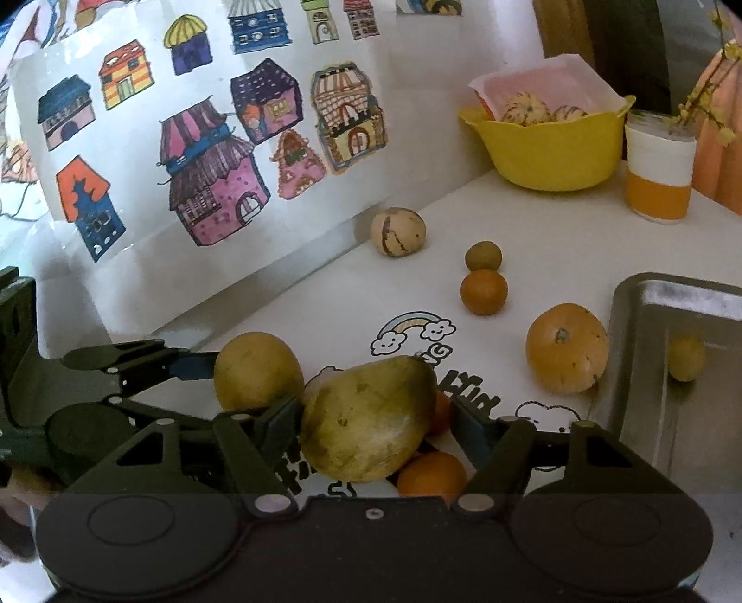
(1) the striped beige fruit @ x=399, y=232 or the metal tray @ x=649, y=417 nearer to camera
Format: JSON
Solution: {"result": "metal tray"}
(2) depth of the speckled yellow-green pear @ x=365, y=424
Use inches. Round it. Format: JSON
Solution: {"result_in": 5}
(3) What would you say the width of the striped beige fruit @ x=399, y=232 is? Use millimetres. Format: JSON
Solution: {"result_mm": 51}
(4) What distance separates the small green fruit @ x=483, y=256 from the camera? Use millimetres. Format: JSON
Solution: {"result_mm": 256}
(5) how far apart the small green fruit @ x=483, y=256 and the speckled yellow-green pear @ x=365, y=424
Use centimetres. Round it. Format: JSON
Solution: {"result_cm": 18}
